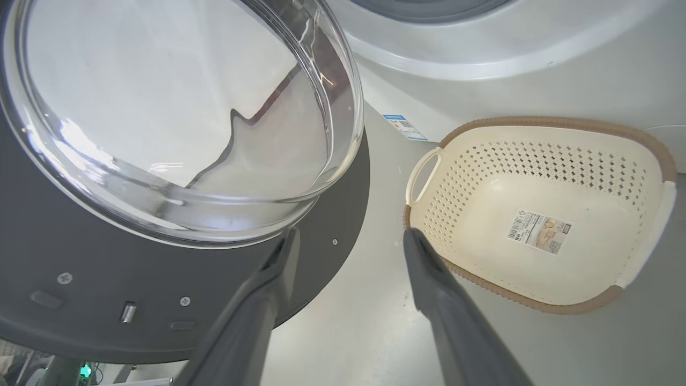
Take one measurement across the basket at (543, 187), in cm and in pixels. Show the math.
Actual span ≈ 24.9 cm
Opposite edges: (499, 294), (572, 119)
Apparent span = sqrt((572 - 499)^2 + (294 - 119)^2) = 190 px
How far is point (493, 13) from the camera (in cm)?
28.0
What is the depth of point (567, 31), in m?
0.250
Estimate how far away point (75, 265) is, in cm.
17.1
